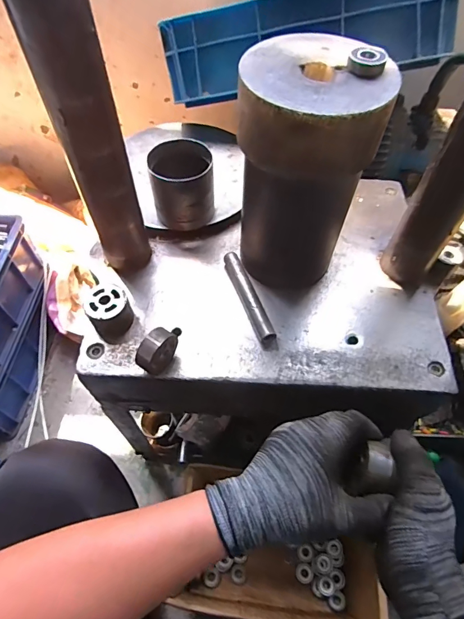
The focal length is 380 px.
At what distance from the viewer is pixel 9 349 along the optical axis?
0.792m

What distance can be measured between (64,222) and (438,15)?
34.48 inches

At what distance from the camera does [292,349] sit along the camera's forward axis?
475 millimetres

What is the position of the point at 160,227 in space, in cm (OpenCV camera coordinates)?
(-10.6, -12.1, 56.6)

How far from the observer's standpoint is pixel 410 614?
0.288 m

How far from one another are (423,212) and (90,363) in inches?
17.08

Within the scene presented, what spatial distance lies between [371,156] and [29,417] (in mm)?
853

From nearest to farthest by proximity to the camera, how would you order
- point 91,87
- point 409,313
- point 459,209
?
1. point 91,87
2. point 459,209
3. point 409,313

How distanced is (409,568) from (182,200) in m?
0.462

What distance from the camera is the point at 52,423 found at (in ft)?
2.783

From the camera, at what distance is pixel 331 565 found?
67.9cm

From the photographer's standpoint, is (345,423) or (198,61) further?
(198,61)

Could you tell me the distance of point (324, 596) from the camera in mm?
651

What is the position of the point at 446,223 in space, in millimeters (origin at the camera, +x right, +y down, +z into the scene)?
(248, -99, 442)

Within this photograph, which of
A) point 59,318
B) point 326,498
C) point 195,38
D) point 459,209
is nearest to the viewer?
point 326,498

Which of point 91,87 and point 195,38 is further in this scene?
point 195,38

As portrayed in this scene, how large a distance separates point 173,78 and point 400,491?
2.140 feet

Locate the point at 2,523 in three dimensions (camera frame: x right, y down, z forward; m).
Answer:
(-0.218, 0.204, 0.362)

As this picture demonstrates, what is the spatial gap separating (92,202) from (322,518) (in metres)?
0.396

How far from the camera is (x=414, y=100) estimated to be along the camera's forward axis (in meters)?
0.742

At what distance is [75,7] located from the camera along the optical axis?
29.5 centimetres

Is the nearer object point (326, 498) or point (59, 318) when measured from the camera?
point (326, 498)

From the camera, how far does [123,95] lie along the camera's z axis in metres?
0.906
